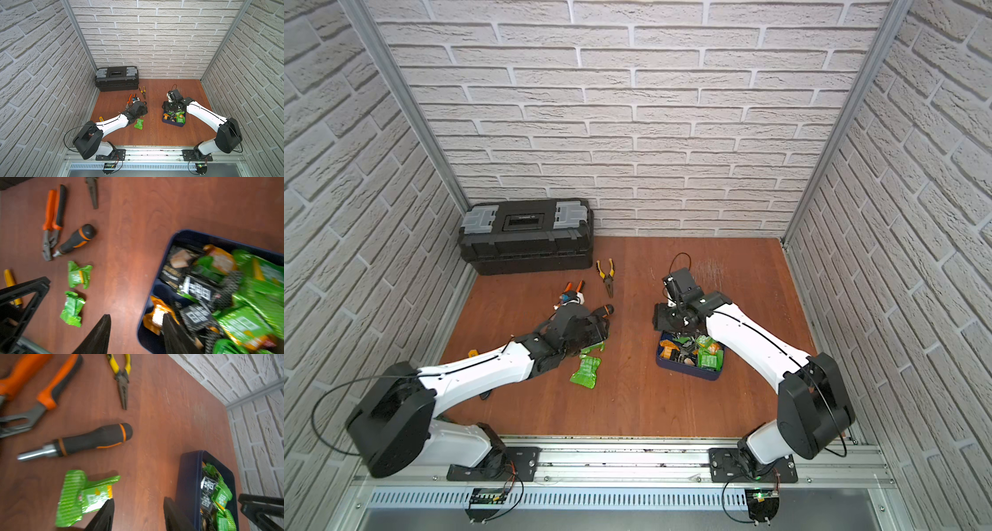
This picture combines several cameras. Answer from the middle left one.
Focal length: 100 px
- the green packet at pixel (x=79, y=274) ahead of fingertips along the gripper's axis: 6 in
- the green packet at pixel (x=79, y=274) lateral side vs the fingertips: left
